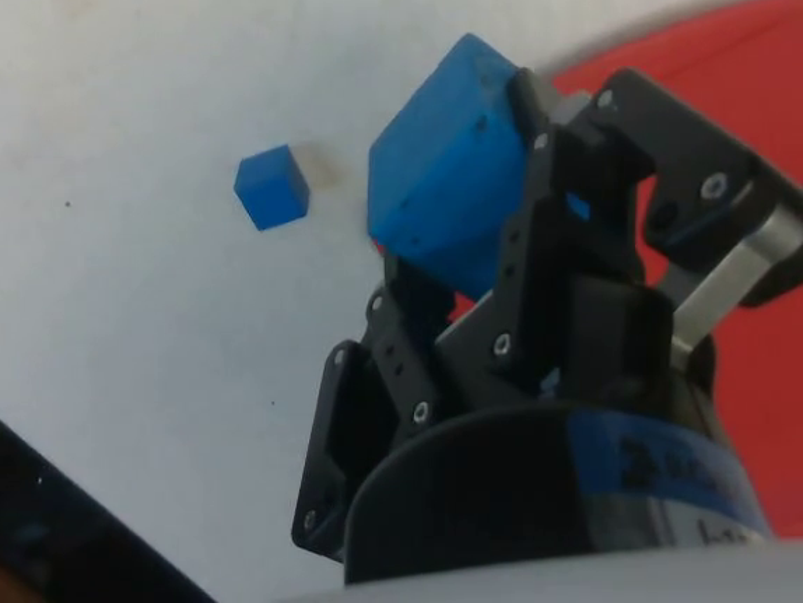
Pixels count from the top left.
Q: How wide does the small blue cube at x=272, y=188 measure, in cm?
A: 3.5 cm
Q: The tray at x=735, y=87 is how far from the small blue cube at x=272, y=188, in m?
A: 0.230 m
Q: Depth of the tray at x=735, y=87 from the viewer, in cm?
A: 41.1 cm
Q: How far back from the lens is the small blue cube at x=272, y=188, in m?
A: 0.432 m
